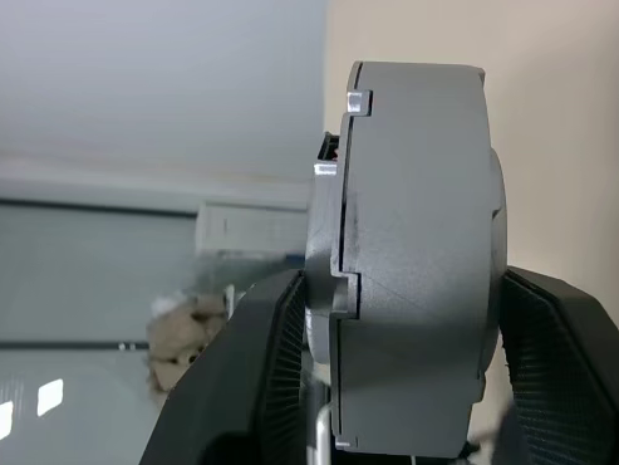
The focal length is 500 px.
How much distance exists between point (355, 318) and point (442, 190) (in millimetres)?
29

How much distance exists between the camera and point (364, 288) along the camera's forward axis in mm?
88

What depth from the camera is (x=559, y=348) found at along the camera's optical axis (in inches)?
2.78

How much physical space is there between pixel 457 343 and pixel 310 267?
0.032m

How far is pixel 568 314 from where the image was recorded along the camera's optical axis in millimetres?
72

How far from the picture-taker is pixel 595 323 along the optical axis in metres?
0.070

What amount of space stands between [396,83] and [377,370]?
0.061 metres

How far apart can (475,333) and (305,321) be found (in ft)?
0.113

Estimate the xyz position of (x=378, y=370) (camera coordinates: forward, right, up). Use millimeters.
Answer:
(93, 13, -26)

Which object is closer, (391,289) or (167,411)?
(167,411)

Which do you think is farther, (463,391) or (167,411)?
(463,391)

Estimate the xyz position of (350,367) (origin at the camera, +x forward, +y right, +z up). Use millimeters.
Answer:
(94, 8, -26)

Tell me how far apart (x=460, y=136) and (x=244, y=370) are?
6.2cm

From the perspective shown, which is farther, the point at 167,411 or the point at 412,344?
the point at 412,344

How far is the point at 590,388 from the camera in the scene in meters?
0.063

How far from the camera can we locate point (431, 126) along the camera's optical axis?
99mm

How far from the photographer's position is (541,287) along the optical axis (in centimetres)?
8.1

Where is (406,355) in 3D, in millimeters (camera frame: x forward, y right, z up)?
(91, 18, -23)

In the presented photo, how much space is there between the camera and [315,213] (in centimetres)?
10.1

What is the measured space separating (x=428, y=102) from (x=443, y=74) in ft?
0.035

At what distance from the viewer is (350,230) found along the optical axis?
9.0cm
